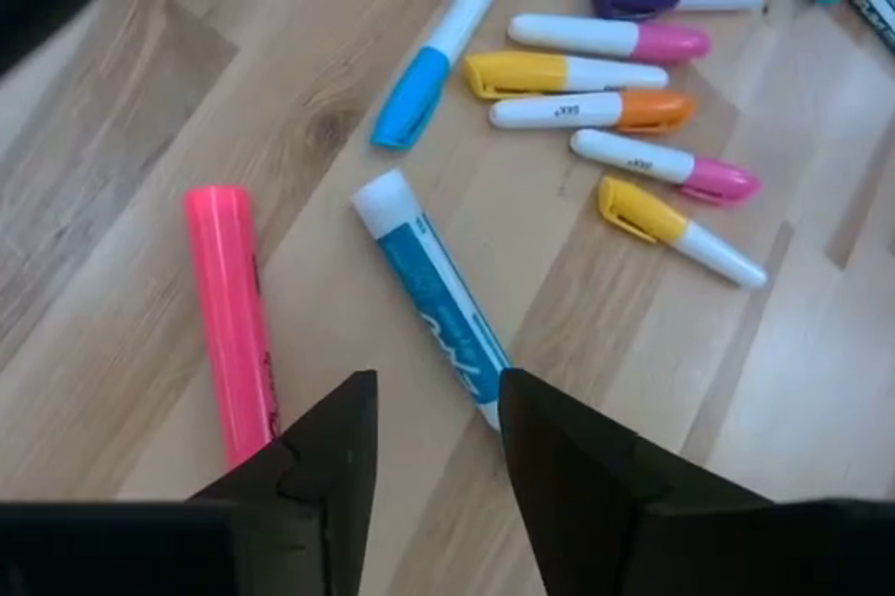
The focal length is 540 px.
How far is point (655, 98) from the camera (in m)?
0.206
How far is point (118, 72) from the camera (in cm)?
15.8
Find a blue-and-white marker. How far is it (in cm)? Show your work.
Position in the image: (388, 209)
Opposite edges: (419, 314), (466, 286)
Apparent span = sqrt((466 - 419)^2 + (314 - 286)^2) = 55 px
Actual span ≈ 1.8 cm
Distance from the camera = focal length * actual span / apparent span = 540 * 1.8 / 55 = 17.7 cm
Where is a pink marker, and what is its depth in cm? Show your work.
Position in the image: (216, 204)
Opposite edges: (206, 329), (263, 321)
Apparent span = sqrt((263 - 206)^2 + (329 - 321)^2) = 58 px
Actual span ≈ 1.6 cm
Distance from the camera = focal length * actual span / apparent span = 540 * 1.6 / 58 = 14.9 cm
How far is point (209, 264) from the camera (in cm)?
15.0
